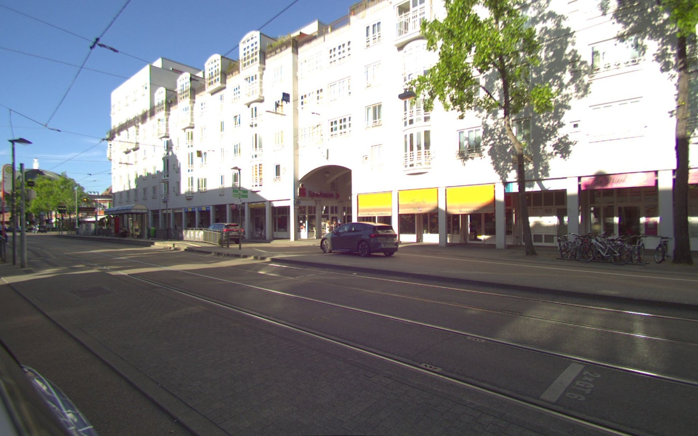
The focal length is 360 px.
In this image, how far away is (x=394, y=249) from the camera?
15001 millimetres

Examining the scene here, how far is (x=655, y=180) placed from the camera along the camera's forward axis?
49.6 feet

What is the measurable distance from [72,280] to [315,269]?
22.6ft

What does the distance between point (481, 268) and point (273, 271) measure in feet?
22.7

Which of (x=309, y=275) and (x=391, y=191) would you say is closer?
(x=309, y=275)

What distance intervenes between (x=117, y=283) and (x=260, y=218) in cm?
2975

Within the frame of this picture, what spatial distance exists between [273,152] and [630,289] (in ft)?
91.8

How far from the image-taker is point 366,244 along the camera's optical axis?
15.7 metres

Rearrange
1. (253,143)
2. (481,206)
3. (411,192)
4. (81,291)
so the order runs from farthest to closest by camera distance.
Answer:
(253,143), (411,192), (481,206), (81,291)

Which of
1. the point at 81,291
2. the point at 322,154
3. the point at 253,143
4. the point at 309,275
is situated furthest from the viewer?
the point at 253,143

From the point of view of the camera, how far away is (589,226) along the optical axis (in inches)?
748

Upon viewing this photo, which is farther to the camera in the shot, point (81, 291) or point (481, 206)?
point (481, 206)

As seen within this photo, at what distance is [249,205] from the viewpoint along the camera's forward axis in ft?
113

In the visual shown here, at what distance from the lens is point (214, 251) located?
1994 cm

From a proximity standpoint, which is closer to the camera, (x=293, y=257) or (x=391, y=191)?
(x=293, y=257)

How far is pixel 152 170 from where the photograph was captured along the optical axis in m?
49.6

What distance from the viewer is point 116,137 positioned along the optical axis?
5899 centimetres

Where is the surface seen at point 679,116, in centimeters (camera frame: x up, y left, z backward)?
(324, -1115, -1204)

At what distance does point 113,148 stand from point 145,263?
55.9 metres

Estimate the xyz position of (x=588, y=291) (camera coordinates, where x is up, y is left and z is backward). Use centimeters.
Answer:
(-146, -490, -727)

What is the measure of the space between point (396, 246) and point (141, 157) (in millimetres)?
49286

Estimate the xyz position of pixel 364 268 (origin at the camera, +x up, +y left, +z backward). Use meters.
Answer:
(-1.57, -0.65, -11.30)

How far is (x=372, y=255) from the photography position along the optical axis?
50.4ft
